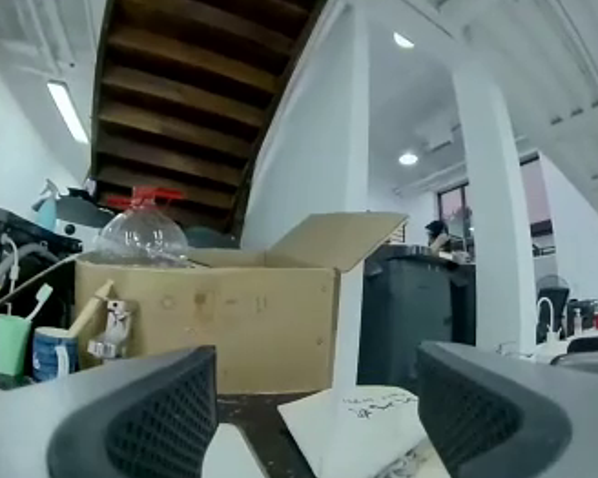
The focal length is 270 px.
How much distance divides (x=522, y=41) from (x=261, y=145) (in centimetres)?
215.9

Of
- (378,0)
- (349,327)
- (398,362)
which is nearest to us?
(349,327)

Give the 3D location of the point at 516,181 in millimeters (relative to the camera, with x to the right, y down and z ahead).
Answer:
(1173, -293, 1206)

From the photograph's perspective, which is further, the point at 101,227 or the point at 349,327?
the point at 101,227

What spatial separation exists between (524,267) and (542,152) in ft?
7.163

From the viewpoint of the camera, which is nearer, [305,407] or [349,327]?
[305,407]

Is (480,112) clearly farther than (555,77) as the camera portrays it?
No

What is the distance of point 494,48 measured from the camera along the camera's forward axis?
4.816 ft

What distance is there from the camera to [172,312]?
50.5cm

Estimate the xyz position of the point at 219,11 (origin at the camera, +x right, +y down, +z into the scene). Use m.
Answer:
(-0.523, -1.390, 1.363)

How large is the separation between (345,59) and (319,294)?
4.043 ft

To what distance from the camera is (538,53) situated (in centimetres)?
137.8

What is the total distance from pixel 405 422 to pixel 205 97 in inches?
80.06

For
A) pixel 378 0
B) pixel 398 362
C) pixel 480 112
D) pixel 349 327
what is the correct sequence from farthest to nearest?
pixel 480 112
pixel 378 0
pixel 398 362
pixel 349 327

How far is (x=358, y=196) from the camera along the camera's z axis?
1007 millimetres

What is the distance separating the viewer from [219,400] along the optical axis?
19.76 inches

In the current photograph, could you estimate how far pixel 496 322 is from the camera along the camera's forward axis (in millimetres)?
1110

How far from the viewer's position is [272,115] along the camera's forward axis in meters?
1.876

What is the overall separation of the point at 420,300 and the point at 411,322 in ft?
0.362

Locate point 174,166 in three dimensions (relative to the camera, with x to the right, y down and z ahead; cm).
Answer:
(-98.0, -54.6, 202.1)

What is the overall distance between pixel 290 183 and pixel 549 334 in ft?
6.644

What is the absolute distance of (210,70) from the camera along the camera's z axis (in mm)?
1560

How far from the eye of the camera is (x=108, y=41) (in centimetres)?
129.3
